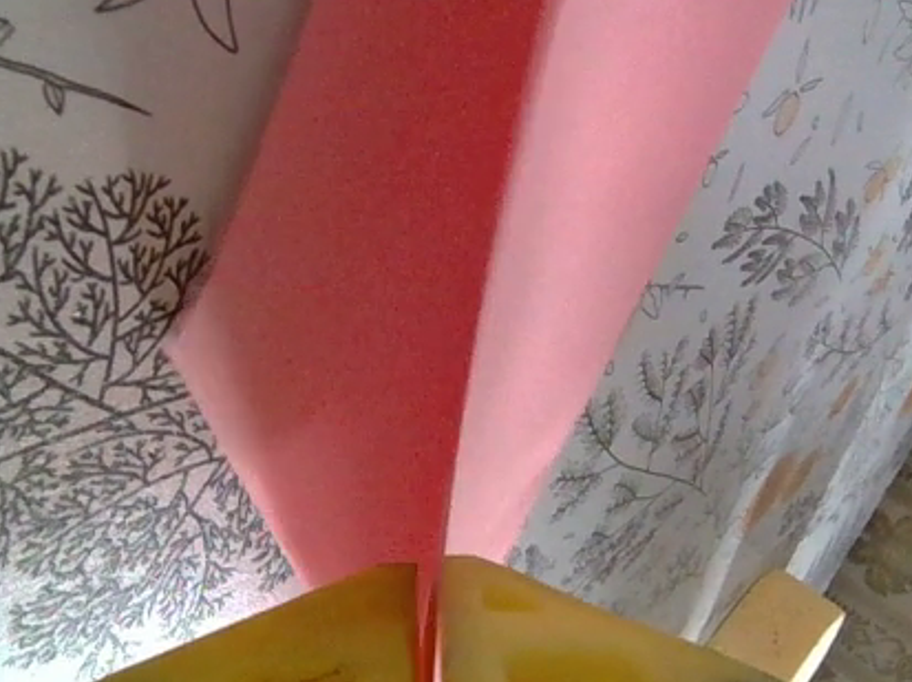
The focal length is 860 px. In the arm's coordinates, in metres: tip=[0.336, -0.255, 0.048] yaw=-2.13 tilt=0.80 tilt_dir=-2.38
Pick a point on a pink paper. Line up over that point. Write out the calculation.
Pink paper: pixel (341, 334)
Going straight down, the gripper lands at: (374, 552)
Error right in the picture ≈ 0.003 m
Error up in the picture ≈ 0.027 m
Picture right, in the arm's axes = (cos(yaw), sin(yaw)) = (cos(-2.13), sin(-2.13)) = (-0.531, -0.848)
Picture up, in the arm's axes = (-sin(yaw), cos(yaw)) = (0.848, -0.531)
Move = error right * picture right + error up * picture up = 0.003 * (-0.531, -0.848) + 0.027 * (0.848, -0.531) = (0.021, -0.017) m
Target = tip + move = (0.336, -0.255) + (0.021, -0.017) = (0.357, -0.272) m
Distance to move = sqrt(0.021^2 + (-0.017)^2) = 0.027 m
Lined up before the move (within 0.02 m)? 0.027 >= 0.02, so no
